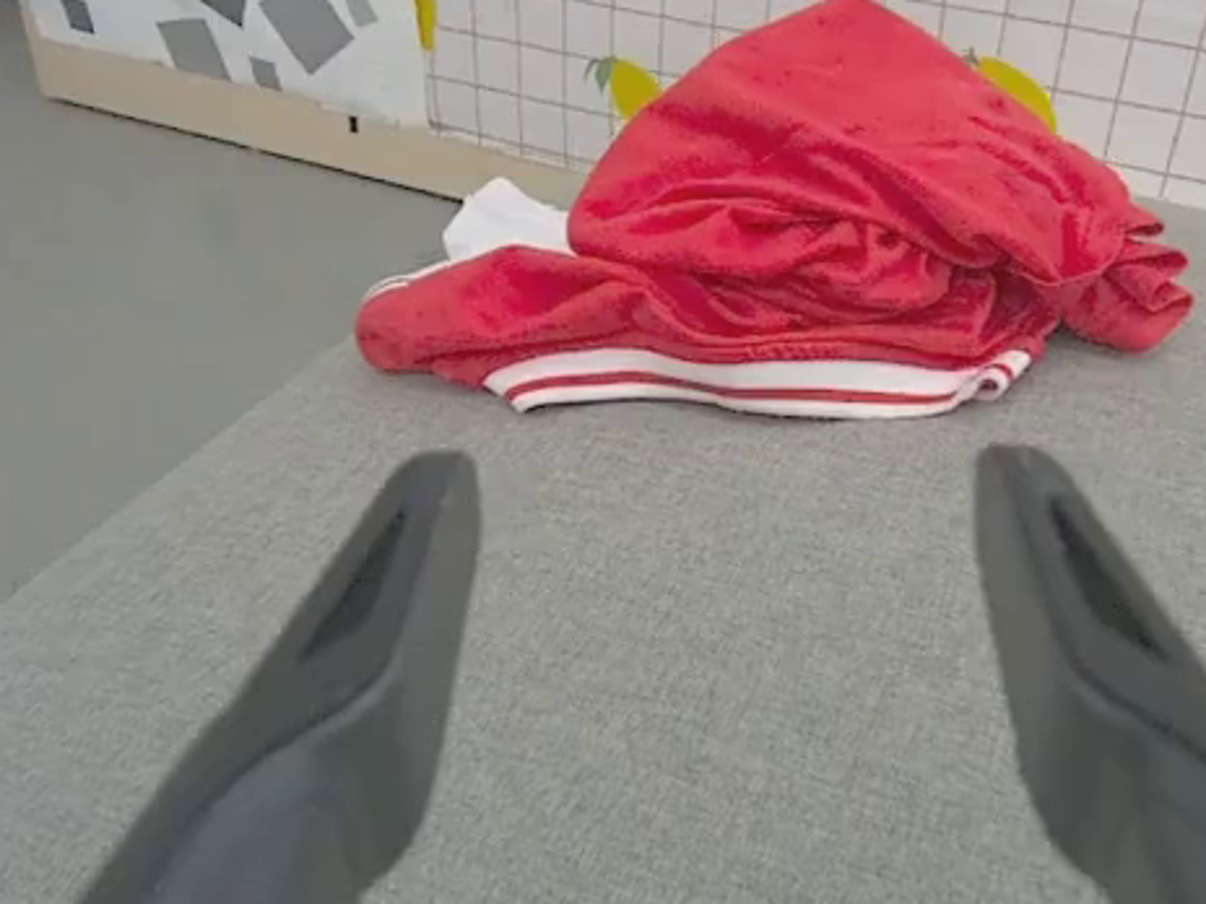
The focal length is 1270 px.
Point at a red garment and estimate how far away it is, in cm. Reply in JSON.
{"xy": [843, 229], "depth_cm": 35.3}
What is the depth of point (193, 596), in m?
0.317
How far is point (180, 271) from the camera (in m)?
1.179
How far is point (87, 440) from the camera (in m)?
0.962
